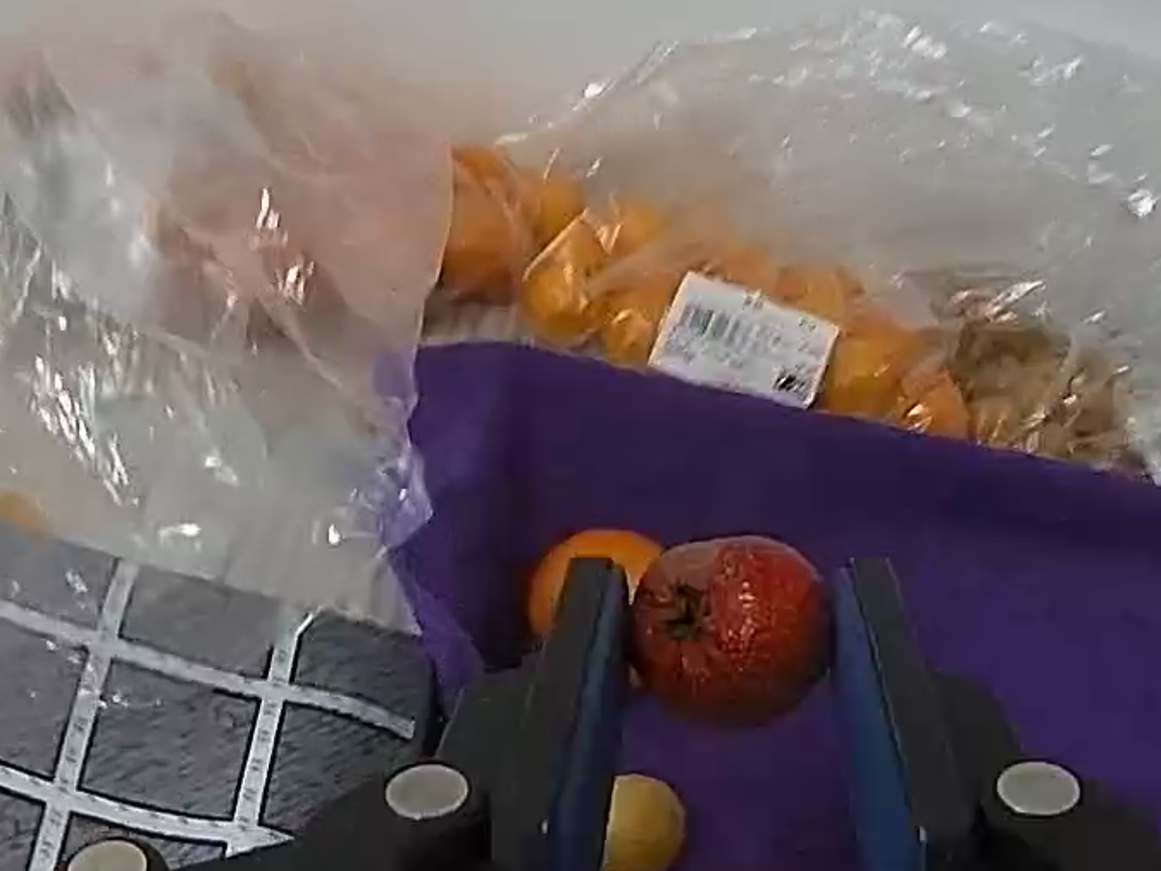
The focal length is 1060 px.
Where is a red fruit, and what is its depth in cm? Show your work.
Pixel: (731, 629)
Edges: (730, 537), (730, 725)
Span in pixels = 725 - 537 = 188 px
Physical span: about 2.1 cm
Distance from the camera = focal length * physical span / span in pixels = 1060 * 2.1 / 188 = 11.8 cm
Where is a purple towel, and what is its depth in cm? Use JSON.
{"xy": [1089, 556], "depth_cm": 34.5}
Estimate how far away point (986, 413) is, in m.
0.39
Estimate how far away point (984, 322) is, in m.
0.41
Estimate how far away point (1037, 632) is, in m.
0.32
